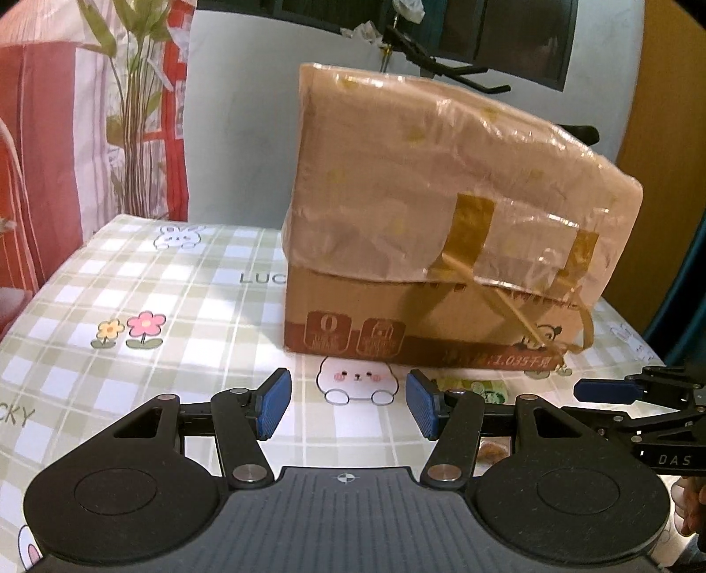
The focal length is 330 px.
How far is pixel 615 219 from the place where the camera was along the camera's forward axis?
197mm

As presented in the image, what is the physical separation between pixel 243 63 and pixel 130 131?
2.247 ft

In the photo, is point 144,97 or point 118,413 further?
point 144,97

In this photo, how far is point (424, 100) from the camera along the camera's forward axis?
0.532 ft

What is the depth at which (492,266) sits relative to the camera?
225mm

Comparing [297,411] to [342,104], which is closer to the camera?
[342,104]

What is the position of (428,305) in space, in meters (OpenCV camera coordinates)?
(0.064, 0.005, 0.250)

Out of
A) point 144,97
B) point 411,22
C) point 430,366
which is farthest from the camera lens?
point 411,22

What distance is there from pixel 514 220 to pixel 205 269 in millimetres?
327

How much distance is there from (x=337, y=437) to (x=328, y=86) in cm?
23.1

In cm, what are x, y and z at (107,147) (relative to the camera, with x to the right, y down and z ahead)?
(-40.1, -25.5, 40.4)

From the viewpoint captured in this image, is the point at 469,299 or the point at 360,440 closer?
the point at 360,440

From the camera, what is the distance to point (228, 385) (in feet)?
0.796

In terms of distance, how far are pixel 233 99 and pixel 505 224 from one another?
1.114 metres

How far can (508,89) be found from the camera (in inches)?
41.05

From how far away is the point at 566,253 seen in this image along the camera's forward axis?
21.7 centimetres

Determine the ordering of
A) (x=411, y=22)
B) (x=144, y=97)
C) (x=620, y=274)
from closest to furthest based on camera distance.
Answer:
(x=144, y=97), (x=620, y=274), (x=411, y=22)

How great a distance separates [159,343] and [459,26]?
1888mm

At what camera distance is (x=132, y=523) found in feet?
0.125

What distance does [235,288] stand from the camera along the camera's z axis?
346mm

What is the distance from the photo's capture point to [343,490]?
5.6 cm

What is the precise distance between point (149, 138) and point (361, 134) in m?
0.577

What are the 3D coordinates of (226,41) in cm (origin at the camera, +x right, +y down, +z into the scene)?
(-39.7, -85.8, 79.4)
